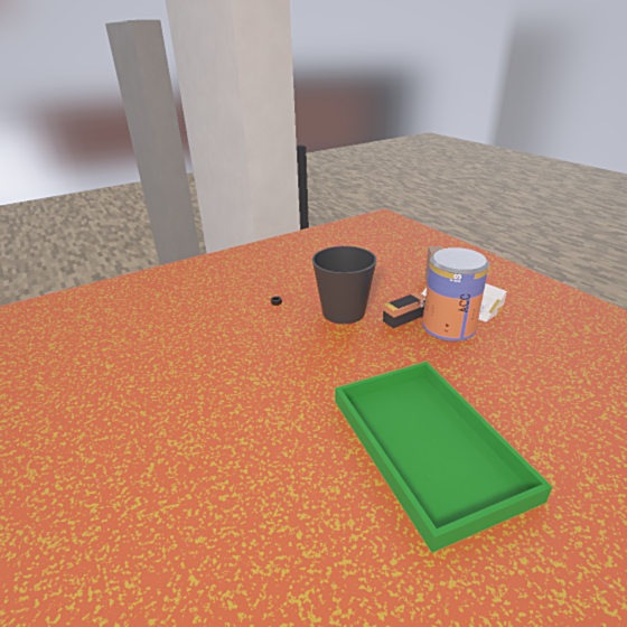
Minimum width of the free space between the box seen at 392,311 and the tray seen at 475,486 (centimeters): 10.6 cm
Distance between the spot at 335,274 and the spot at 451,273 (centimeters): 15.0 cm
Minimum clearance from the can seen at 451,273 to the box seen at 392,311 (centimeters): 0.6 cm
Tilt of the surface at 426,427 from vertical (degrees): 90°
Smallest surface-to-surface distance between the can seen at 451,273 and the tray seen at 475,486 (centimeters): 7.9 cm
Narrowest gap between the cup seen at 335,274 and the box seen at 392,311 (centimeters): 2.5 cm
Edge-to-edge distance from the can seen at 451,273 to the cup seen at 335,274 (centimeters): 7.2 cm
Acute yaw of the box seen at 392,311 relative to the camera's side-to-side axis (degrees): 32°
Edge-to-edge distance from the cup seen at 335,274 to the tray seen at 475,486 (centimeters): 13.7 cm
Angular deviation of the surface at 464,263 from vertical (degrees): 89°
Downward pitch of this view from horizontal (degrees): 32°
